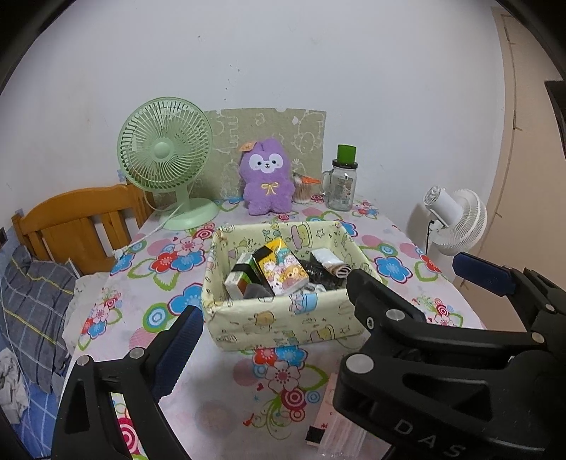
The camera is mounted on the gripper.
**Question:** please estimate depth for the pink flat pack @ column 333, row 425
Answer in meters. Answer in JSON.
**Answer:** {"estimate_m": 0.157}

**Question:** Length of the straight line joining the purple plush @ column 267, row 180 and the yellow tissue pack @ column 283, row 272, in meters? Answer in JSON.
**Answer:** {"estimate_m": 0.331}

**Question:** Relative to the pale yellow cartoon-print fabric box @ column 283, row 318, how far back does the green lid @ column 346, row 154 sit, in meters? Answer in JSON.
**Answer:** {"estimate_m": 0.316}

**Question:** What's the distance from my viewpoint to the white floor fan @ column 456, row 223, in meters? Answer in JSON.
**Answer:** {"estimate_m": 0.626}

**Question:** Estimate the extra distance from the camera to the purple plush @ column 267, row 180 compared with the yellow tissue pack @ column 283, row 272. Answer in meters. Answer in JSON.
**Answer:** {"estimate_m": 0.258}

**Question:** Quick one: depth of the green desk fan @ column 166, row 159, in meters? Answer in JSON.
**Answer:** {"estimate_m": 0.365}

